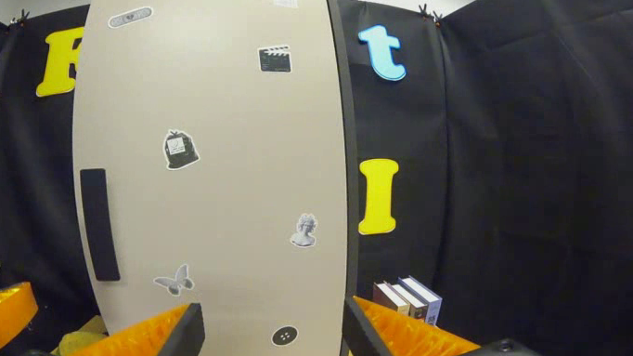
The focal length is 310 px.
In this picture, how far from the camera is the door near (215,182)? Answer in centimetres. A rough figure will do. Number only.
31
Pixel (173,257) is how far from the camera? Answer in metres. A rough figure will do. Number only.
0.29
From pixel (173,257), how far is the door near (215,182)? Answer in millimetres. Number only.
108
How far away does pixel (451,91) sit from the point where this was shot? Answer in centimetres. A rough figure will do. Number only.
111
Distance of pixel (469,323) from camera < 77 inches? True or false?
true
